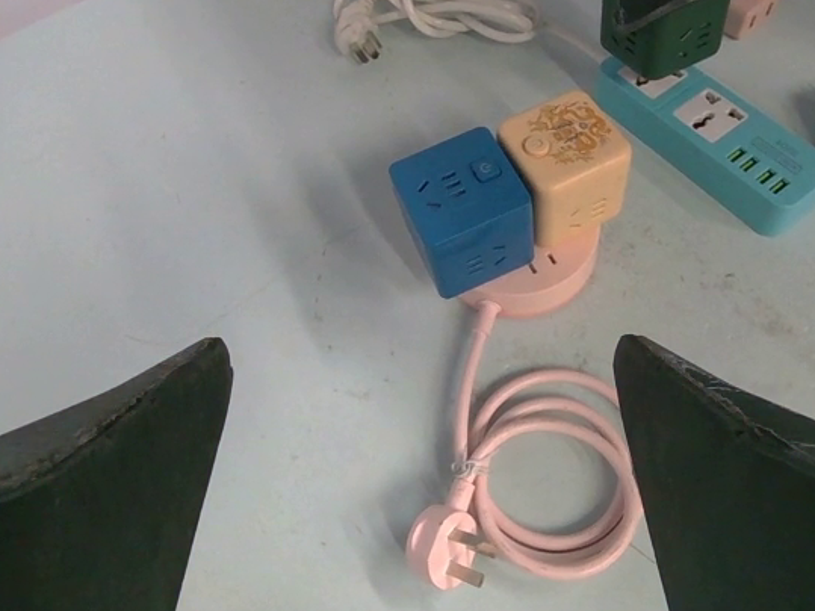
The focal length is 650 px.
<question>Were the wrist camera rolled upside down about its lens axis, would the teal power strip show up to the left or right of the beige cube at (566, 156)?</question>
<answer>left</answer>
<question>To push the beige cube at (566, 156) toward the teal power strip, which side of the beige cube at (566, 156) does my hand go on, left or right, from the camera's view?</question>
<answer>left</answer>
